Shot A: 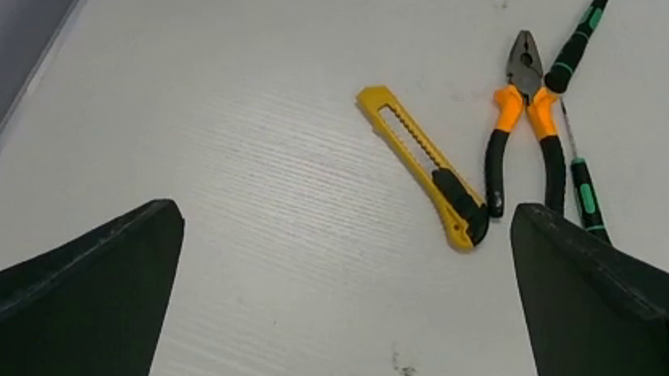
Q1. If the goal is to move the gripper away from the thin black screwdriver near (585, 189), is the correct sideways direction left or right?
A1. left

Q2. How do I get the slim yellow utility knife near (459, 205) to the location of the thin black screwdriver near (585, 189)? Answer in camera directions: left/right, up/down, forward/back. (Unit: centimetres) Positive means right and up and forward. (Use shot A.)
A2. [8.6, 0.9, 1.5]

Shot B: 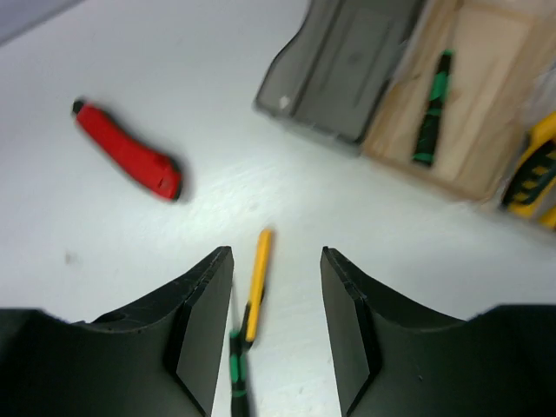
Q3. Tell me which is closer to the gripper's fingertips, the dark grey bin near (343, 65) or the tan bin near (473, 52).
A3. dark grey bin

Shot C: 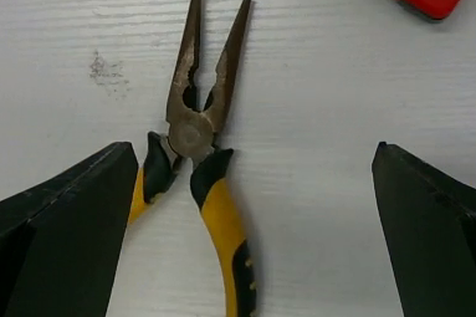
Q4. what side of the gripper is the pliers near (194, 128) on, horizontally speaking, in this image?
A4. left

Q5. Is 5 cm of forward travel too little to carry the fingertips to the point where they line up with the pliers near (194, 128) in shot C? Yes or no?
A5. No

